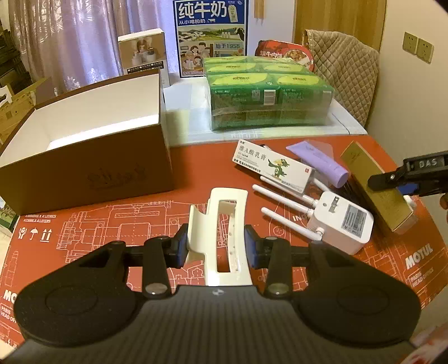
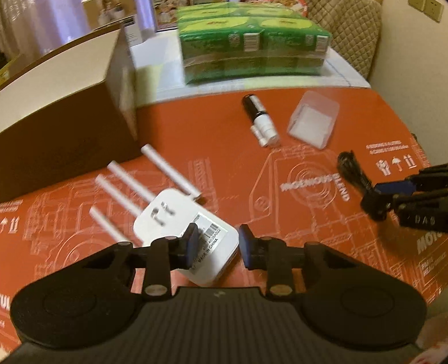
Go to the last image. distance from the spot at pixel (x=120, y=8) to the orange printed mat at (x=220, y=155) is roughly 484mm
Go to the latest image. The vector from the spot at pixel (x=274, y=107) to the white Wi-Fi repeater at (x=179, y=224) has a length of 231mm.
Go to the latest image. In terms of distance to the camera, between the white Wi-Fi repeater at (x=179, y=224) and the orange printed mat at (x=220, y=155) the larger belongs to the orange printed mat.
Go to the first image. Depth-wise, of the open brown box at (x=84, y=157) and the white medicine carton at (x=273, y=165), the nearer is the open brown box.
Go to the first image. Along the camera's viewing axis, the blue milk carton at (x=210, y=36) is 548mm out.
